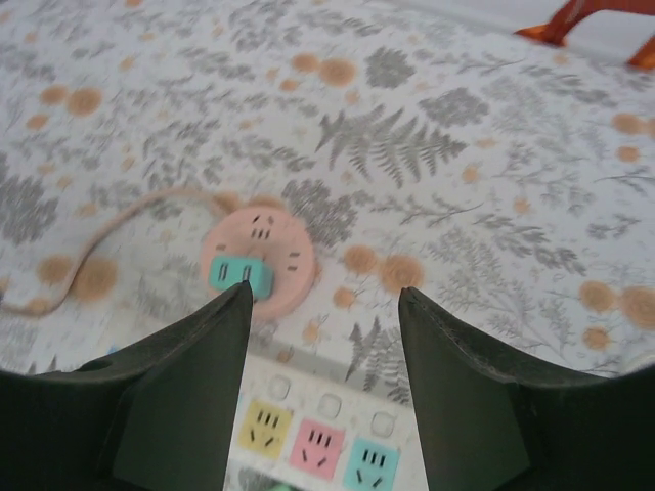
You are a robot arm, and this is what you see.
[INFO] the round pink socket seen at (262, 232) left/right of gripper: left
[INFO] approach-axis distance from the gripper tips to the teal plug seen at (230, 270): 0.10 meters
[INFO] gripper advance to level with the round pink socket seen at (262, 232): 0.16 meters
[INFO] sideways move to the teal plug seen at (230, 270): 0.07 meters to the left
